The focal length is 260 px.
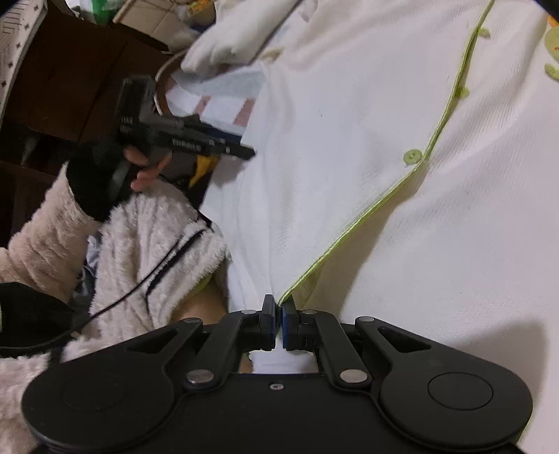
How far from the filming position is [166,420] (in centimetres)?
4.0

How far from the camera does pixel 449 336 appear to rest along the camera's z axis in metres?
0.144

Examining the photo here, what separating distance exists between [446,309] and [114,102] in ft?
2.841

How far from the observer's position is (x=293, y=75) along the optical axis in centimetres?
31.9

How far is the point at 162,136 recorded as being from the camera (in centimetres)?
27.7

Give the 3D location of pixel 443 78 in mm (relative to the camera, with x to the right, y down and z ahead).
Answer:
(159, -154, 172)

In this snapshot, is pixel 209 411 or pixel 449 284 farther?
pixel 449 284

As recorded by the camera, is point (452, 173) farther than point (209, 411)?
Yes

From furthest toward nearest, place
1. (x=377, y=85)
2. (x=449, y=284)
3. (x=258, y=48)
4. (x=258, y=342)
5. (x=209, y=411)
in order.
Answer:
(x=258, y=48)
(x=377, y=85)
(x=449, y=284)
(x=258, y=342)
(x=209, y=411)

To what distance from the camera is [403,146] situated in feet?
0.626

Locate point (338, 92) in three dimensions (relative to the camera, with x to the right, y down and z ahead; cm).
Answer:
(7.1, -17.1, 25.8)

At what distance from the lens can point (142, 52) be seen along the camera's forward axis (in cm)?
52.9

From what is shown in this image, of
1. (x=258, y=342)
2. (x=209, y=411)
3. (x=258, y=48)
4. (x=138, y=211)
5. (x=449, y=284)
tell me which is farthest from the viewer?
(x=258, y=48)

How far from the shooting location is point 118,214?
31.6cm

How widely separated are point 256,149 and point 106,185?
0.719ft

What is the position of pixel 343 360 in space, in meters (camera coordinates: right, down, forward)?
(0.018, 0.032, 0.062)

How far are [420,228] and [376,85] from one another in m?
0.163

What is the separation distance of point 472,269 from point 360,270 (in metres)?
0.093

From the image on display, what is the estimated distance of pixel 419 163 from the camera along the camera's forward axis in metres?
0.179

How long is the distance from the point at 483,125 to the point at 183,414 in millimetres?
253

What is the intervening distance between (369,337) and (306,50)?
15.71 inches

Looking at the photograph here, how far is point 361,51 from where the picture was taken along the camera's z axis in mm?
251

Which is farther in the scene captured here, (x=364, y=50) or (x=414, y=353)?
(x=364, y=50)
